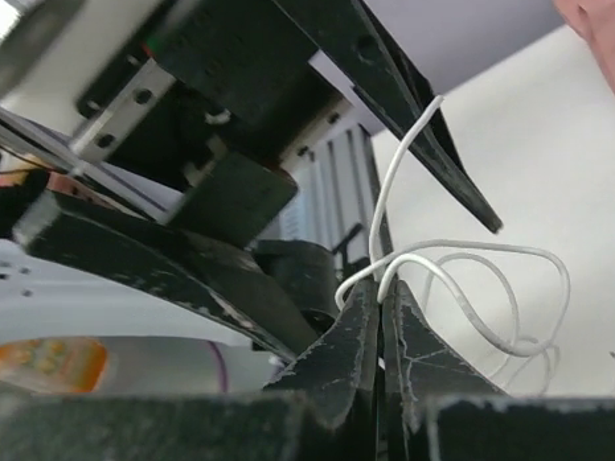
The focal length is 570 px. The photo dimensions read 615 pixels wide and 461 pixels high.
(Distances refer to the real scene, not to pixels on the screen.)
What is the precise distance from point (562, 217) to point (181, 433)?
493 millimetres

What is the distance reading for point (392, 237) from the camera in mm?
592

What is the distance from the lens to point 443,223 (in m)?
0.555

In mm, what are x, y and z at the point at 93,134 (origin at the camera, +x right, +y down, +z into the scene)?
(-68, -31, 194)

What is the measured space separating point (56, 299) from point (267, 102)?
275 millimetres

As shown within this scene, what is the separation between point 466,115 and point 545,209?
6.70 inches

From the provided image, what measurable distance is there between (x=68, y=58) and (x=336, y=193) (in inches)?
20.43

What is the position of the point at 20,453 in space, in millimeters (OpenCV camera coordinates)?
(-16, 13, 35)

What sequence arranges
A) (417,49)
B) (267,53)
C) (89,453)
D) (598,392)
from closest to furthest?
(89,453) < (267,53) < (598,392) < (417,49)

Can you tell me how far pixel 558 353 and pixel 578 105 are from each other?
25.0 cm

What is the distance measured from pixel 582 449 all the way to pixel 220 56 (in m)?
0.179

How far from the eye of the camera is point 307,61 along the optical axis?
0.671ft

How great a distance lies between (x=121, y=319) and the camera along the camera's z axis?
0.434 metres

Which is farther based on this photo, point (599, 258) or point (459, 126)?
point (459, 126)

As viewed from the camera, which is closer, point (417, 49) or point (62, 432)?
point (62, 432)

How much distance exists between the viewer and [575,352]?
0.406 m

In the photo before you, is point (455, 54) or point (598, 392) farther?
point (455, 54)

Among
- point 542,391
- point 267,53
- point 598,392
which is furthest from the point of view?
point 542,391

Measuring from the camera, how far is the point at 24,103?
0.173 metres

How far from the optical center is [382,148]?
0.675 metres

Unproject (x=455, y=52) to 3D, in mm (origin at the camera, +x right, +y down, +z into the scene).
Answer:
(176, -212, 657)

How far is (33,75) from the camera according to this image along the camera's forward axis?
170 mm

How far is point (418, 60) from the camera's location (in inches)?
26.18
